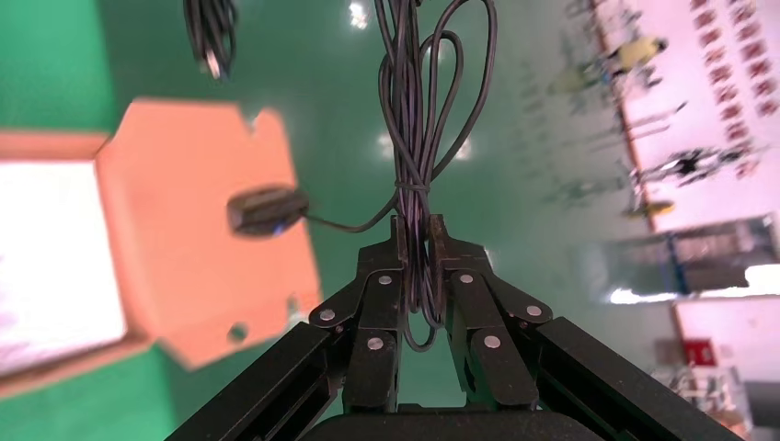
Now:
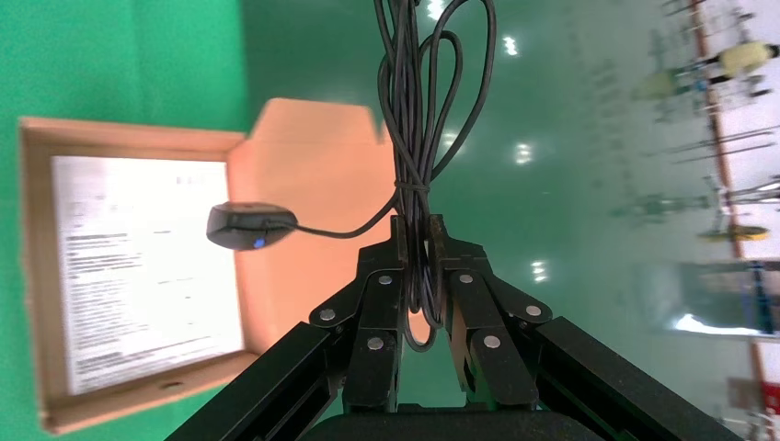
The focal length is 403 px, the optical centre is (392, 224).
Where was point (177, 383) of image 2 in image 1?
[54, 370]
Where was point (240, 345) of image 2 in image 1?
[122, 334]
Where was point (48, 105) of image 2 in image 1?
out of view
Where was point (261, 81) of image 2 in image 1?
[132, 85]
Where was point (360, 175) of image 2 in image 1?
[236, 168]
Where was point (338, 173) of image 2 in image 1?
[213, 166]
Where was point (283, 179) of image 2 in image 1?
[153, 174]
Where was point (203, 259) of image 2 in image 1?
[78, 254]
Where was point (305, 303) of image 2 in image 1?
[185, 287]
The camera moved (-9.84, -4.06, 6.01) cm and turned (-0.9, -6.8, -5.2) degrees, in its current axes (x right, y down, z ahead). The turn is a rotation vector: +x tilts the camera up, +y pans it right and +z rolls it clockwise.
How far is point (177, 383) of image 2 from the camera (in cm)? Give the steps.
Same point in image 1: (54, 370)
Lens distortion: small
Corrected for the turn = (54, 370) rotated by (0.9, 6.8, 5.2) degrees = (120, 324)
Parallax in y = 324 - 383 = -59 px
Pixels from centre = 324 - 224 = 100 px
Depth = (focal length * move down - pixels from centre * move ahead) / parallax = (403 * (-4.06) - 100 * 6.01) / (-59) = (-1636.18 - 601) / (-59) = -2237.18 / (-59) = 37.9 cm
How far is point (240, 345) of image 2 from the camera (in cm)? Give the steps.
Same point in image 1: (122, 334)
Lens distortion: small
Corrected for the turn = (122, 334) rotated by (0.9, 6.8, 5.2) degrees = (180, 299)
Parallax in x = 180 - 240 = -60 px
Pixels from centre = 180 - 392 = -212 px
Depth = (focal length * move right - pixels from centre * move ahead) / parallax = (403 * (-9.84) - (-212) * 6.01) / (-60) = (-3965.52 - (-1274.12)) / (-60) = -2691.4 / (-60) = 44.9 cm
